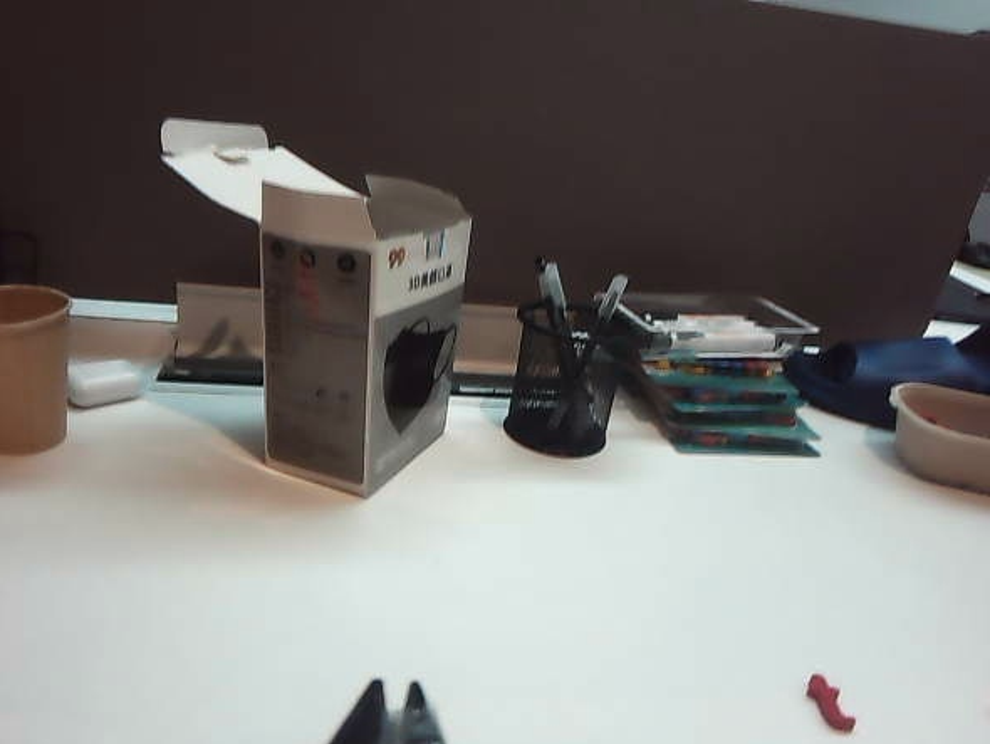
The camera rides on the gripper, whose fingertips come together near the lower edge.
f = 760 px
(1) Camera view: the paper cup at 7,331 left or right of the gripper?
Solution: Should be left.
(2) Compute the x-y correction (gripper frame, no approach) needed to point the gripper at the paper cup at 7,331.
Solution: The gripper should go 26.5 cm left and 10.1 cm down.
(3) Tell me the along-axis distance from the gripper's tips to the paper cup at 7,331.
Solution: 34.8 cm along the approach axis.
